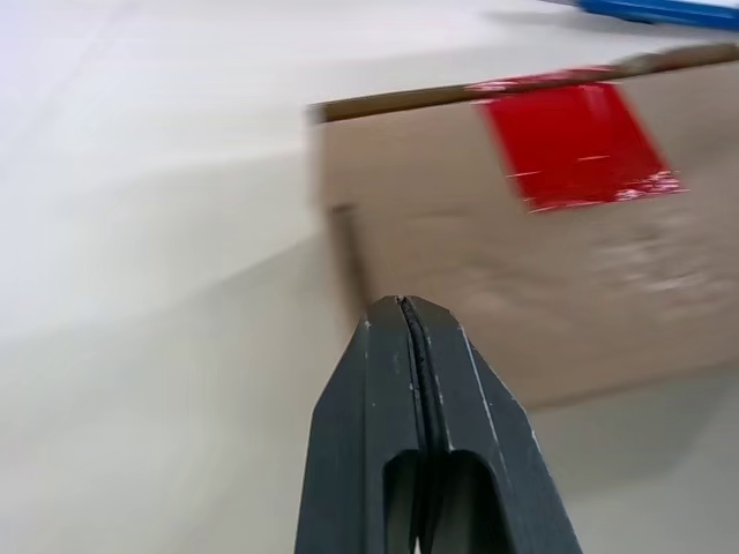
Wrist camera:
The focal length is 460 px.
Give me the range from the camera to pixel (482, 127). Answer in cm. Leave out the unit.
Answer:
12.5
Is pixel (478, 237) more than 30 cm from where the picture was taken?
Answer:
No
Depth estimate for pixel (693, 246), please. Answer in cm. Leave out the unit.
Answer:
10.9
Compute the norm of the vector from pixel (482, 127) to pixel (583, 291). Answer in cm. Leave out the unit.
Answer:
5.2
